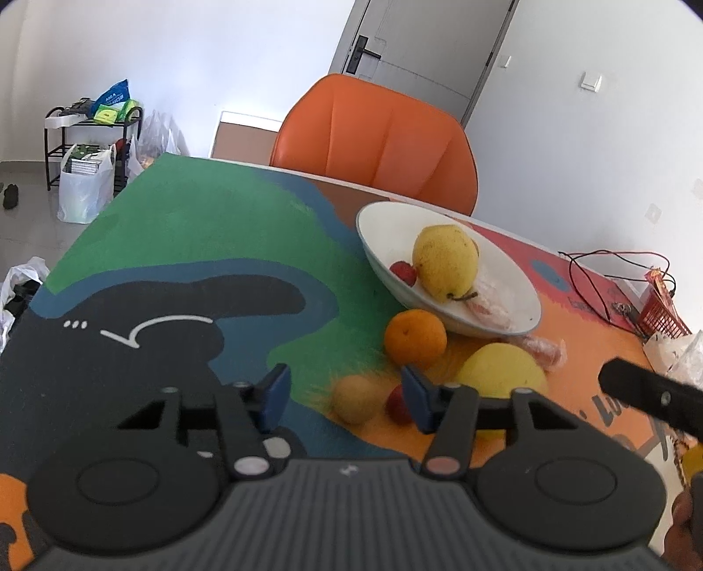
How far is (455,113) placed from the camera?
168.3cm

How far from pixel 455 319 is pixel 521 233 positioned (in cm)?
125.4

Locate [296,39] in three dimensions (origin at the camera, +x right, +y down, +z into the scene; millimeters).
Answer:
(-263, -1309, 1300)

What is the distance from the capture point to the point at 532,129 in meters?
1.19

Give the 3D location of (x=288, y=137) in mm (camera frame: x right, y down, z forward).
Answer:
(-116, -307, 587)

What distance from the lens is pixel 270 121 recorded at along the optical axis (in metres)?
1.56

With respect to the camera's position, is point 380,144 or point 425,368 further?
point 380,144

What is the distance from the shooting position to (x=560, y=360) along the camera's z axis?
0.26 m

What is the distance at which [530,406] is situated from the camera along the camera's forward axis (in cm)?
8.4

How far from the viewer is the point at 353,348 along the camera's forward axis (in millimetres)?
221

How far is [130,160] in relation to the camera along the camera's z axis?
1.33 metres

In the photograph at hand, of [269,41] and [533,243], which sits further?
[269,41]

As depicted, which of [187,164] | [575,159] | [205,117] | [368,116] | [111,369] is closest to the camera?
[111,369]

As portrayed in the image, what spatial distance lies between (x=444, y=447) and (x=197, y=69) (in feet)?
6.30

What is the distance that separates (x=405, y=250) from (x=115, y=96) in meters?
1.87

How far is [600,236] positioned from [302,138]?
39.26 inches

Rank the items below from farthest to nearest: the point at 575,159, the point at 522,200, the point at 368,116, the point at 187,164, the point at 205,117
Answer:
1. the point at 205,117
2. the point at 522,200
3. the point at 575,159
4. the point at 368,116
5. the point at 187,164

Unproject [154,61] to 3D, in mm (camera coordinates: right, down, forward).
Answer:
(-1046, -1249, 1193)

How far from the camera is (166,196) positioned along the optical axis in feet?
0.97

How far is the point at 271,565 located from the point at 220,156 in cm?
182.2

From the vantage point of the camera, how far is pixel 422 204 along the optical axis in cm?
51.7

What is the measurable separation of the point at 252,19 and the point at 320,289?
5.684 feet

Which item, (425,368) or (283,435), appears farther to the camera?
(425,368)
